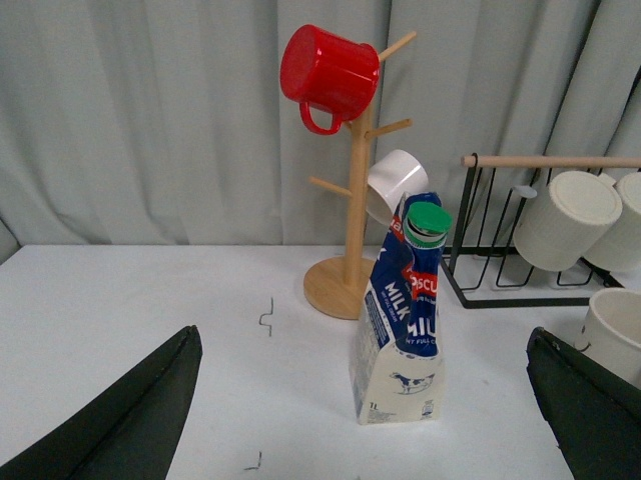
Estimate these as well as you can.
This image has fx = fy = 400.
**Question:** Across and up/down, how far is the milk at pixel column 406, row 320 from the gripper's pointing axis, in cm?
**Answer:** 5.8cm to the right, 13.6cm down

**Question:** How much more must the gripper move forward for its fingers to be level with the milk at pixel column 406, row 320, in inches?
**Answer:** 6.4in

